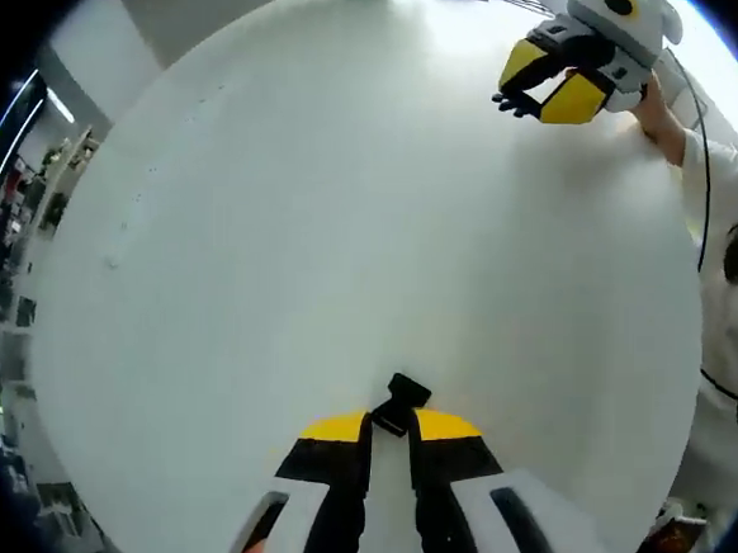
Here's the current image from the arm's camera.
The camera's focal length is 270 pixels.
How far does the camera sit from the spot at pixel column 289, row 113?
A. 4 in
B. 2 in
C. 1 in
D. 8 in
D
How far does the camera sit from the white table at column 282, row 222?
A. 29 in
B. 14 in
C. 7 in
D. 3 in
C
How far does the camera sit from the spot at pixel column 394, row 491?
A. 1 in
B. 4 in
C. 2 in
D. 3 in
B
